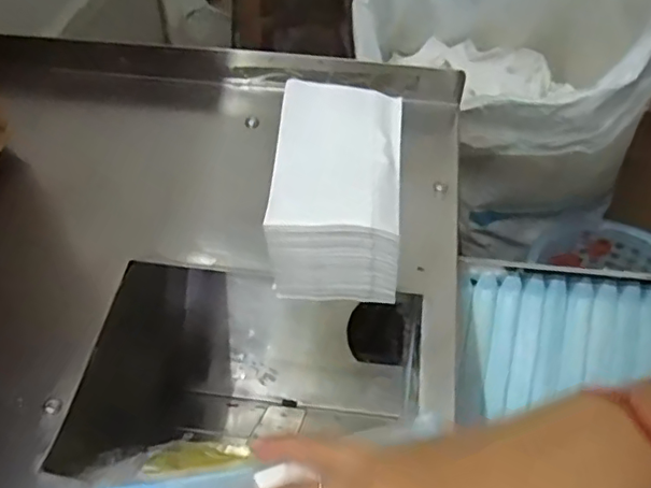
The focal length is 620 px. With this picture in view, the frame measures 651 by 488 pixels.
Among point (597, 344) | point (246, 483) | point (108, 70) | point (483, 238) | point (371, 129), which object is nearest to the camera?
point (246, 483)

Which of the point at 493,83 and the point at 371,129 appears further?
the point at 493,83

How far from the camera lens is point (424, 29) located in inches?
38.36

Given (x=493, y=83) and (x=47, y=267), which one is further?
(x=493, y=83)

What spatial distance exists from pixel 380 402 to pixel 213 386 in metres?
0.134

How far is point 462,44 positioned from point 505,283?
0.639 metres

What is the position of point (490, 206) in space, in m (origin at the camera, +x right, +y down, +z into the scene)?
(0.248, -0.056, 0.931)

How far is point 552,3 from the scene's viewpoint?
0.841 metres

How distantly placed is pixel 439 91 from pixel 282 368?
243mm

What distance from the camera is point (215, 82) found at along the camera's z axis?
0.476m

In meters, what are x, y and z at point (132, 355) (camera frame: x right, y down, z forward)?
(-0.149, 0.086, 0.480)

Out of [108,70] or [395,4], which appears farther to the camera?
[395,4]

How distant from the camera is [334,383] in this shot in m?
0.488

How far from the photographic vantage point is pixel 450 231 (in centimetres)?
38.6

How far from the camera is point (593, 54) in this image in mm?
904

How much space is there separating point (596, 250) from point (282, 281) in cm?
83.8

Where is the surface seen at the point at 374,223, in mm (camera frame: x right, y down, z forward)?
(23, -10, 289)

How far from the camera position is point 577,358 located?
1.272 ft

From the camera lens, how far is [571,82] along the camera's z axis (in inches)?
38.60

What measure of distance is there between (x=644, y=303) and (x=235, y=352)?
293mm

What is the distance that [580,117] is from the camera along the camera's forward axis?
0.652 metres

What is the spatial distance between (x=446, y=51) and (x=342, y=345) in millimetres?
625

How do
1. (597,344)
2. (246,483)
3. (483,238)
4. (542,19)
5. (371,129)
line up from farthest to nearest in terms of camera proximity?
(483,238) > (542,19) > (597,344) > (371,129) > (246,483)
